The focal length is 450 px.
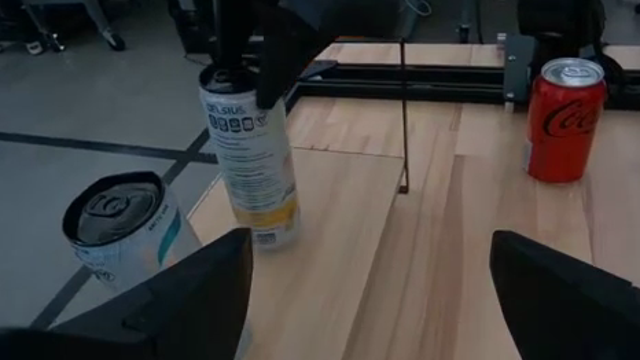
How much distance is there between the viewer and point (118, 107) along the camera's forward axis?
8.988 feet

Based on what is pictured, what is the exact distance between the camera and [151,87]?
9.407 ft

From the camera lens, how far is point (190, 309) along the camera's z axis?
69 mm

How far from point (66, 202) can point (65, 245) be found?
0.997ft

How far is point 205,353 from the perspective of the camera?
0.08 m

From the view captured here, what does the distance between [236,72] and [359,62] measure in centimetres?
46.7

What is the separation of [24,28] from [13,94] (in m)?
0.89

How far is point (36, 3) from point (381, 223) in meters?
4.12

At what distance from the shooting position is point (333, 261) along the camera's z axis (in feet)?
1.26

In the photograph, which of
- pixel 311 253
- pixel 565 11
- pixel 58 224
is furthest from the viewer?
pixel 58 224

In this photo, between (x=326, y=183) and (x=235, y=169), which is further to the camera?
(x=326, y=183)

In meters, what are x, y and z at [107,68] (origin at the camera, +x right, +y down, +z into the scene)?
(-1.509, -0.799, 3.237)

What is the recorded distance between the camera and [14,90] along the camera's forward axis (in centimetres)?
320.4

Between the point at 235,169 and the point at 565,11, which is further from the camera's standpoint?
the point at 565,11

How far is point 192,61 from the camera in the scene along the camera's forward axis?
3.09m

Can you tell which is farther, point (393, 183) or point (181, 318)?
point (393, 183)

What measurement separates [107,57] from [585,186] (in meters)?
3.60

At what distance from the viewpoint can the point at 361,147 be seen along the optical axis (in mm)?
577

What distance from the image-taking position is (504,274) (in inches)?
3.89

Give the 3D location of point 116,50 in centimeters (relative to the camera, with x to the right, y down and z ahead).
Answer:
(-155.9, -99.6, 347.5)

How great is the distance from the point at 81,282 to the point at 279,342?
161.4 cm

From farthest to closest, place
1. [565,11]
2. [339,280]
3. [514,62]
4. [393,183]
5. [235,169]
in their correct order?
[514,62]
[565,11]
[393,183]
[339,280]
[235,169]

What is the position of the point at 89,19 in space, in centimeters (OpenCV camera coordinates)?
(-198.3, -138.4, 391.9)
